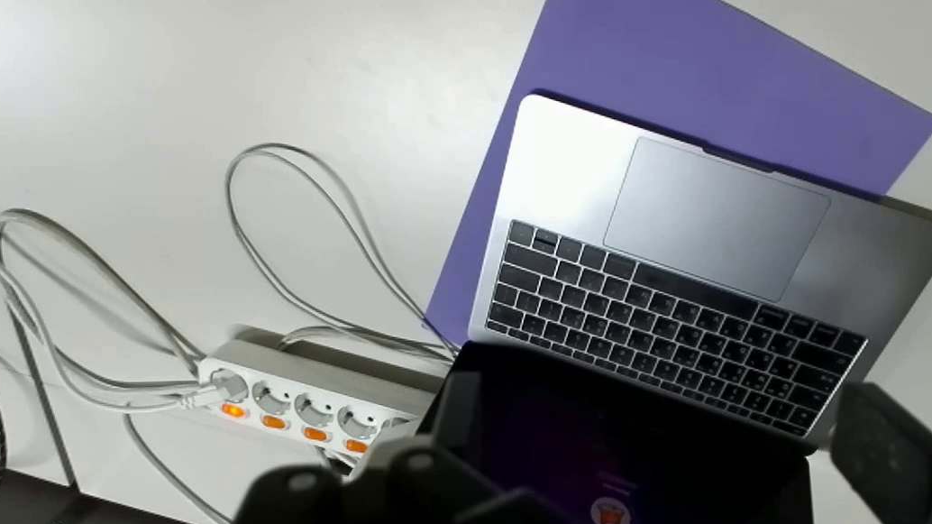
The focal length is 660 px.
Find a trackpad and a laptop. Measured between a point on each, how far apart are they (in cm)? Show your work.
Trackpad: at (708, 217), depth: about 46.9 cm
Laptop: at (712, 278), depth: about 48.9 cm
Offset in the image plane: about 4.2 cm
Depth offset = 48.9 - 46.9 = 2.0 cm
Distance = sqrt(offset in the image plane^2 + depth offset^2) = sqrt(4.2^2 + 2.0^2) = 4.7 cm
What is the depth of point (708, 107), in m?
0.439
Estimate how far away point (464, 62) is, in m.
0.456
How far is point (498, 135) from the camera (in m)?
0.478
